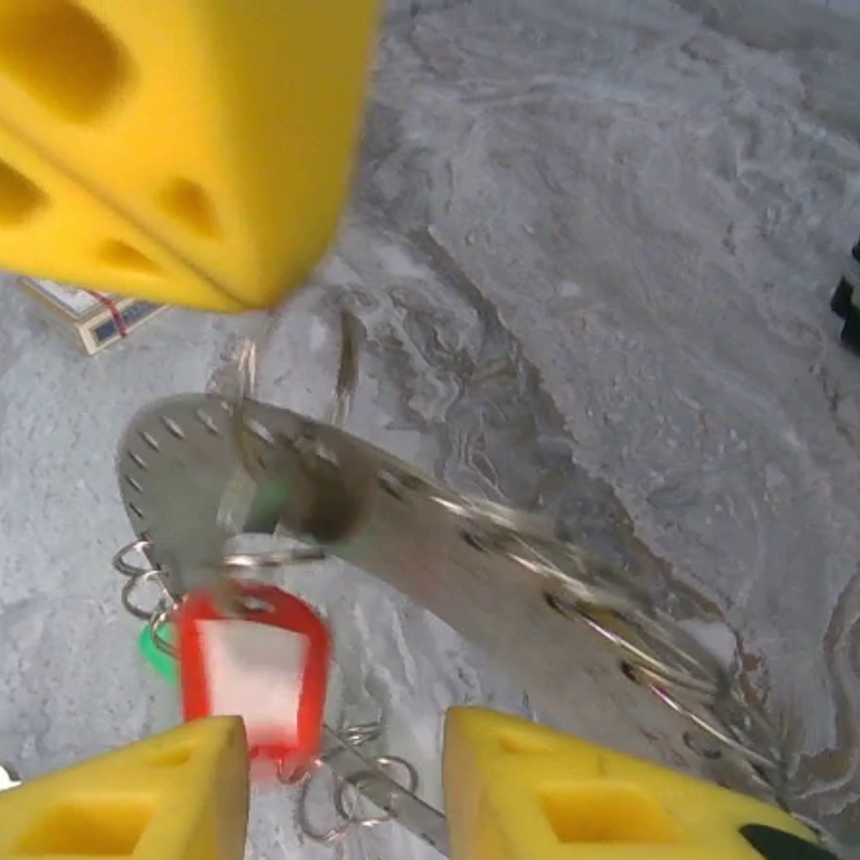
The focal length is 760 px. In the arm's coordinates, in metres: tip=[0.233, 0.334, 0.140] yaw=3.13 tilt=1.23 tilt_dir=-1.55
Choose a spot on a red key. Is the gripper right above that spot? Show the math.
Red key: pixel (249, 675)
Spot straight below the gripper: below the image
Offset right in the image ≈ -0.015 m
Offset up in the image ≈ 0.018 m
Image right, in the arm's axes = (cos(yaw), sin(yaw)) = (cos(3.13), sin(3.13)) = (-1.000, 0.012)
Image up, in the arm's axes = (-sin(yaw), cos(yaw)) = (-0.012, -1.000)
Move = offset right · image right + offset up · image up = -0.015 · (-1.000, 0.012) + 0.018 · (-0.012, -1.000) = (0.015, -0.018) m
New position = tip + move = (0.233, 0.334) + (0.015, -0.018) = (0.248, 0.316) m
Distance to move = √(0.015² + (-0.018)²) = 0.023 m
Lined up (within 0.02 m)? 0.023 ≥ 0.02, so no
